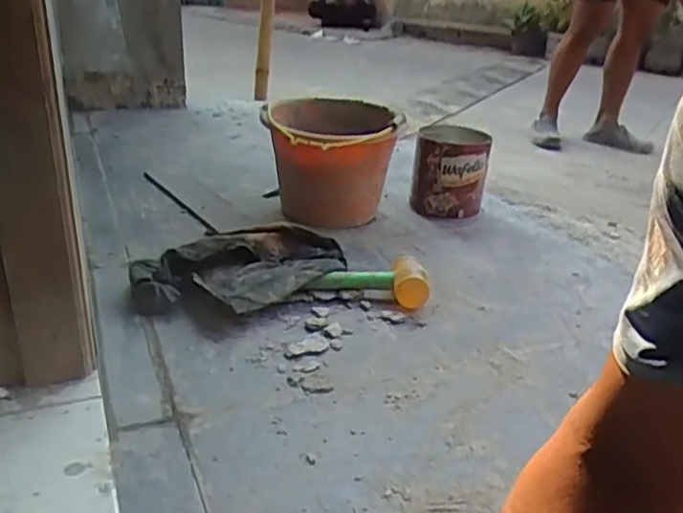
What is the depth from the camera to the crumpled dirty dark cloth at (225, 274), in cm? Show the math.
Edge pixels: (130, 291), (343, 254)
Physical size across the view ≈ 31.2 cm
Size in pixels = √((343 - 130)² + (291 - 254)²) = 216 px
Focal length ≈ 660 px
Distance = focal length · physical size / size in pixels = 660 · 31.2 / 216 = 95.3 cm
